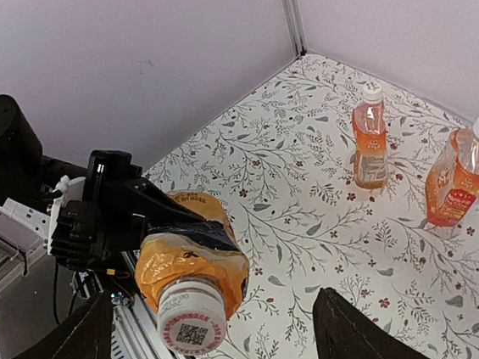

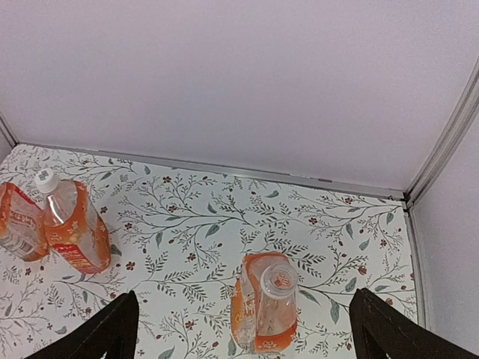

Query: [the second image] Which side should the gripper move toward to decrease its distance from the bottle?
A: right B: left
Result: B: left
